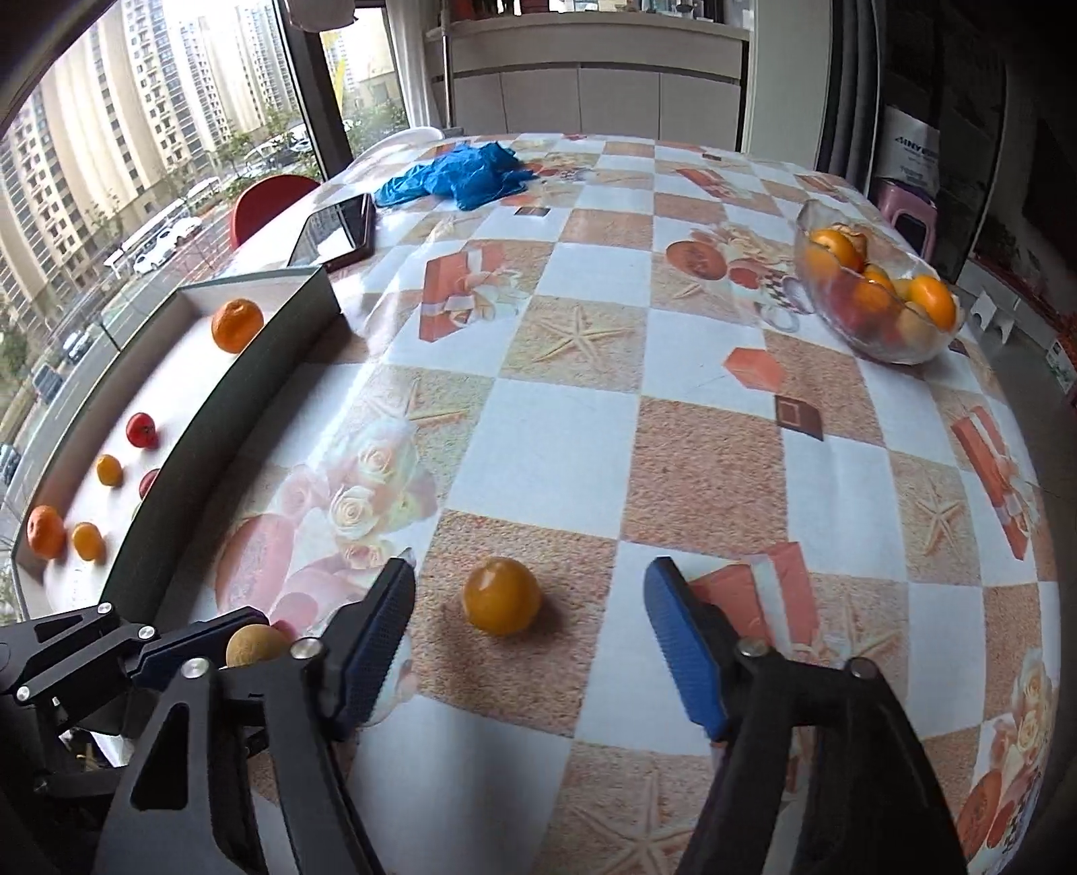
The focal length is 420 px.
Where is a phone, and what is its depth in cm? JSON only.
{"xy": [336, 228], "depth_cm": 30.5}
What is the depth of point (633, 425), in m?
0.162
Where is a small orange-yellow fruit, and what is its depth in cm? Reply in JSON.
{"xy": [501, 595], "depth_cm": 10.9}
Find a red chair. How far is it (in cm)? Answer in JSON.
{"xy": [268, 196], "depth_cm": 71.0}
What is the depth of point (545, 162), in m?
0.371
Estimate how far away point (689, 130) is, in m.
1.043
